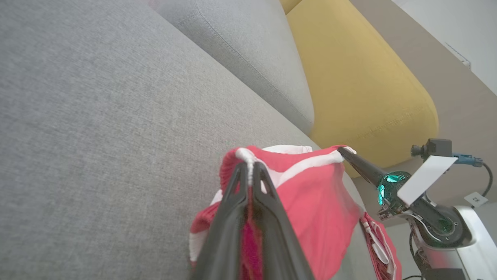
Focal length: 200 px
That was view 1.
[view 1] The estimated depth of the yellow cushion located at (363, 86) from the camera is 72.7 cm.
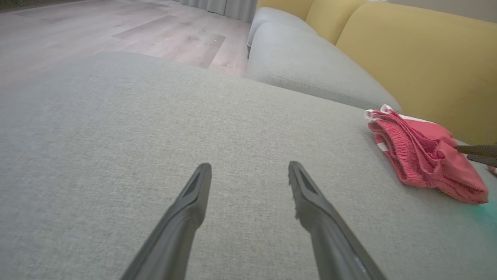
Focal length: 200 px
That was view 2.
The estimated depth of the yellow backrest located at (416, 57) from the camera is 78.6 cm.
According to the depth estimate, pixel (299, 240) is 17.5 cm from the camera.
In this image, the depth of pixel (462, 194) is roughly 25.6 cm.
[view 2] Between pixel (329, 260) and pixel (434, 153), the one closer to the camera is pixel (329, 260).
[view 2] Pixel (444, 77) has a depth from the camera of 65.6 cm.
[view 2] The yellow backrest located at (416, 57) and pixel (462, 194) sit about 77.0 cm from each other.
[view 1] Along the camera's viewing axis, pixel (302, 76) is 78.7 cm out.
